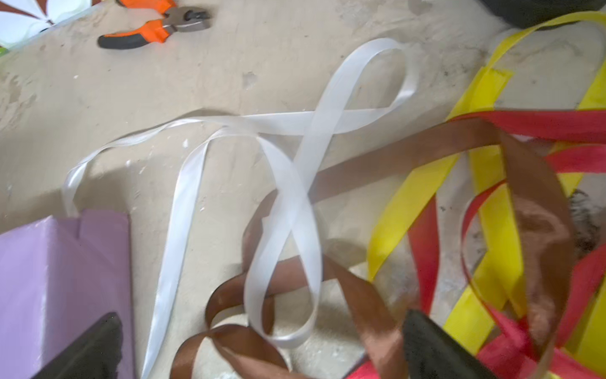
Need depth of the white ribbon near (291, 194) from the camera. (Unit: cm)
23.2 centimeters
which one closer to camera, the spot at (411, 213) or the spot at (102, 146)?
the spot at (411, 213)
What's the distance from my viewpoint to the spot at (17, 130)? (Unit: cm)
32.8 centimeters
